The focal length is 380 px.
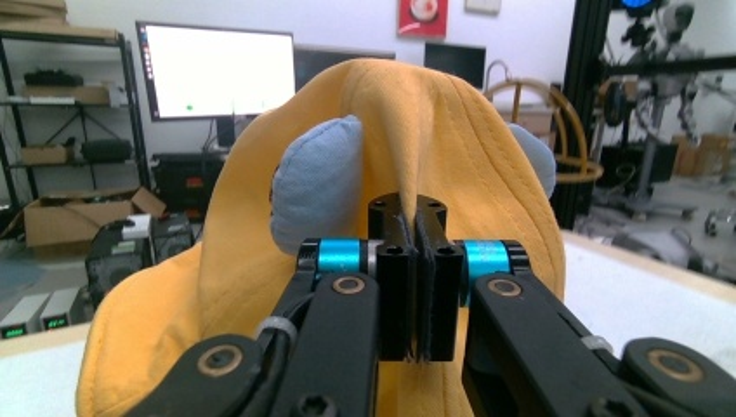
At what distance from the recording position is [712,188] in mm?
4002

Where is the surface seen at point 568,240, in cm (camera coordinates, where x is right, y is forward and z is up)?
(38.6, 72.5, -6.2)

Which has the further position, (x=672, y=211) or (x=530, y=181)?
(x=672, y=211)

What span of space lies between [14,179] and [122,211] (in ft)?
3.340

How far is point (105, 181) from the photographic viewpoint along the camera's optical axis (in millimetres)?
2647

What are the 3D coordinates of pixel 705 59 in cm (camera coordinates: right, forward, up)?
(89.5, 99.5, 39.4)

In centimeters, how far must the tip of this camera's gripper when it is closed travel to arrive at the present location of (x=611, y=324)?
41.8

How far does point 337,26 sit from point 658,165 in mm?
3251

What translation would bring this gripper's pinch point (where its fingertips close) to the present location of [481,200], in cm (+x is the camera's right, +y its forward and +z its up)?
(3.2, 2.6, 1.0)

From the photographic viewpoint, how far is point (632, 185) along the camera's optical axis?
338.2 cm

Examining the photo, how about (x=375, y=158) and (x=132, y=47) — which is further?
(x=132, y=47)

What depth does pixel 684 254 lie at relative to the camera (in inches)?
66.68

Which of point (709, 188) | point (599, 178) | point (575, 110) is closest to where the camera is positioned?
point (575, 110)

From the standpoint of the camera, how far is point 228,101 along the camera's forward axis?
1600mm

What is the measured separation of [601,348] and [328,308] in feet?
0.146

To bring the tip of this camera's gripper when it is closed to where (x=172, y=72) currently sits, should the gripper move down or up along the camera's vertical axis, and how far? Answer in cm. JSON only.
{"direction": "up", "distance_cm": 53.9}

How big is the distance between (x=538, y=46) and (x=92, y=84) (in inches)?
152.14

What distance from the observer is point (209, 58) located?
1.527 meters

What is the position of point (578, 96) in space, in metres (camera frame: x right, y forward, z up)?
(0.745, 1.327, 0.396)

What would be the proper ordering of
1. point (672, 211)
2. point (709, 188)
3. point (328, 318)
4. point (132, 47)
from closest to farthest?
point (328, 318) → point (132, 47) → point (672, 211) → point (709, 188)

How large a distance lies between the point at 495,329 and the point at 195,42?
1.734 meters

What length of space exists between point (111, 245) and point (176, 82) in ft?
2.180

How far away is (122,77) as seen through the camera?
263.1 cm

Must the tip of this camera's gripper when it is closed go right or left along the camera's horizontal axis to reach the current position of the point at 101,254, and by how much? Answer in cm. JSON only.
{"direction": "left", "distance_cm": 91.7}

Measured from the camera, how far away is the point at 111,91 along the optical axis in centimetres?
238.0

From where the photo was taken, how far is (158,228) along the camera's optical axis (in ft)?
5.211

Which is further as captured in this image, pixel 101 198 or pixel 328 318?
pixel 101 198
